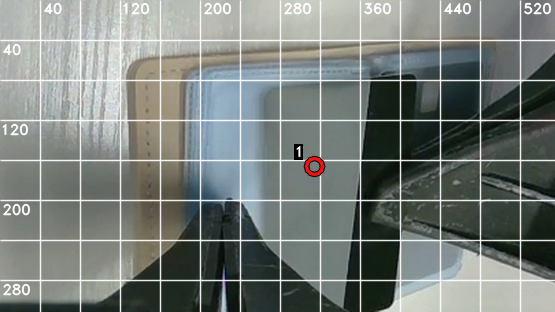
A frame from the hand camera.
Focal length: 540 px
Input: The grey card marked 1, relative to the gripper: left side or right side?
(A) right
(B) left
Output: (A) right
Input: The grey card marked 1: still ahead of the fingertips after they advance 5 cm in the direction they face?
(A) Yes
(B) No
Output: (B) No
